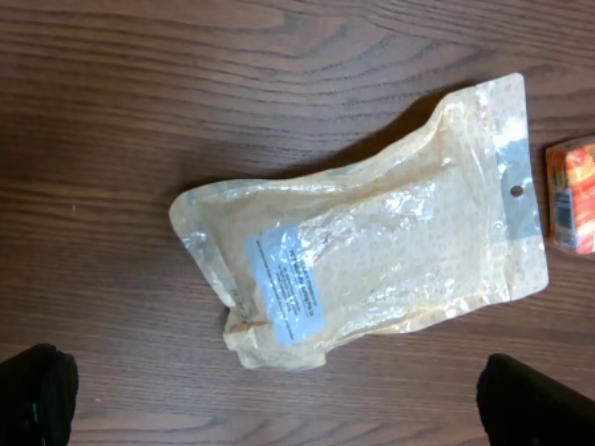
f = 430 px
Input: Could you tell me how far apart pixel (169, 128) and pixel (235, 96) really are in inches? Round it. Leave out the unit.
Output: 2
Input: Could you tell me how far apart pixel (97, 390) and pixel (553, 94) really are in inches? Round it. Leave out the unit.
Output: 15
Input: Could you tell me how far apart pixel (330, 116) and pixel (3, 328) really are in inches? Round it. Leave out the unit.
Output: 10
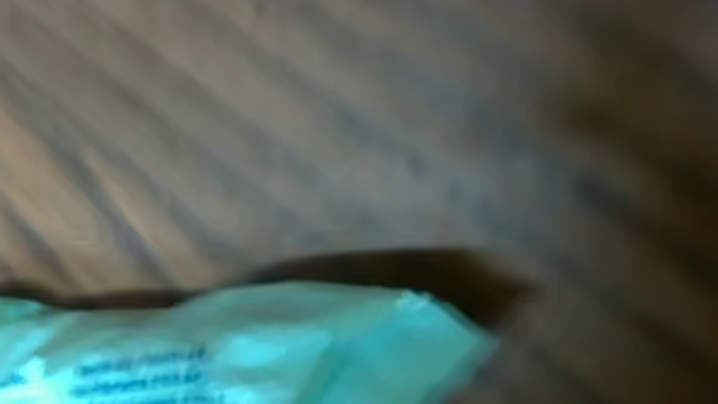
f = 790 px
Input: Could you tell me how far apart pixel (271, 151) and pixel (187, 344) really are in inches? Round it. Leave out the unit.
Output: 1
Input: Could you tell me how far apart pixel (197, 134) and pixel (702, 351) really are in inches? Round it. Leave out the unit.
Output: 2
